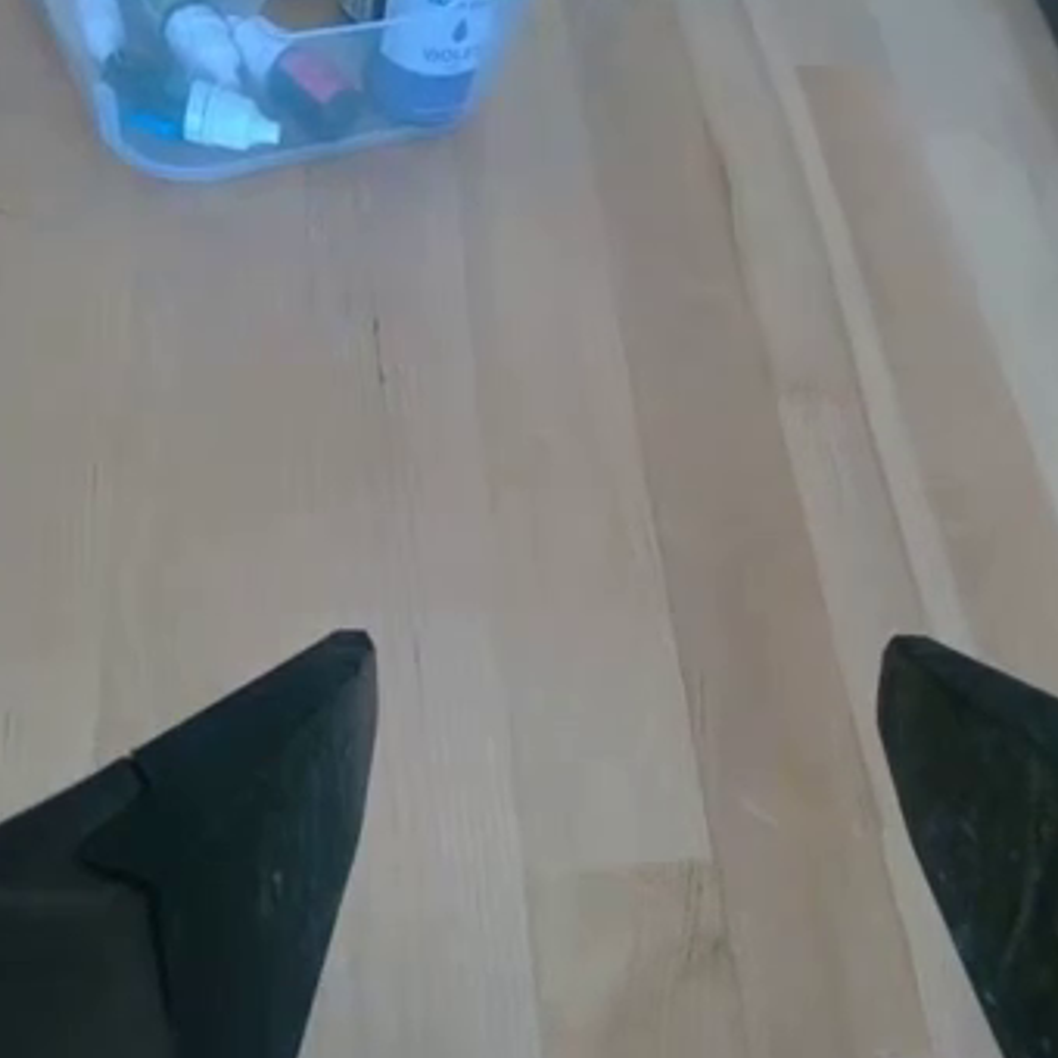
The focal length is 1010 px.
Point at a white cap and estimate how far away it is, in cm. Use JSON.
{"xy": [228, 122], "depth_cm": 28.3}
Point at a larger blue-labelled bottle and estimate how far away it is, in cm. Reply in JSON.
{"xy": [443, 14], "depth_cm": 27.7}
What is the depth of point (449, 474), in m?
0.270
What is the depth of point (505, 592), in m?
0.259
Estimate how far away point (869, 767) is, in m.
0.265
